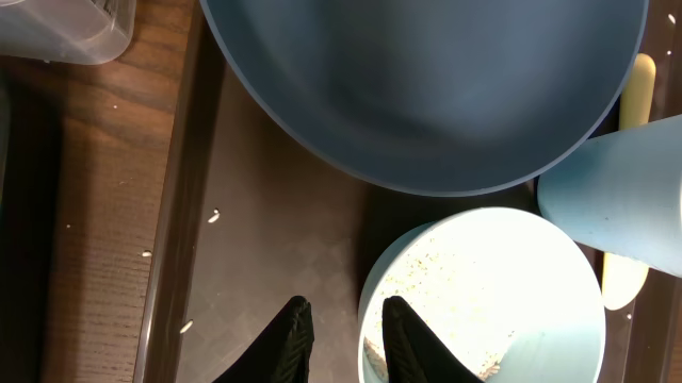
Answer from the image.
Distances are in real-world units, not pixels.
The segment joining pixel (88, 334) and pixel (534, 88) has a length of 256mm.
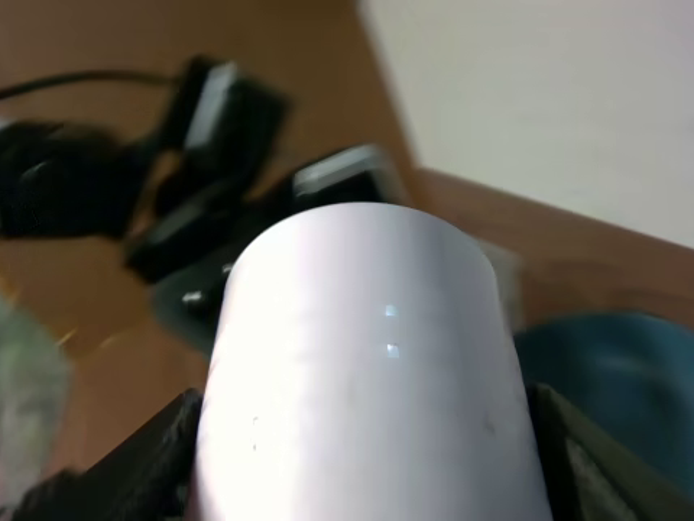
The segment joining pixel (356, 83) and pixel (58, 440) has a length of 788mm.
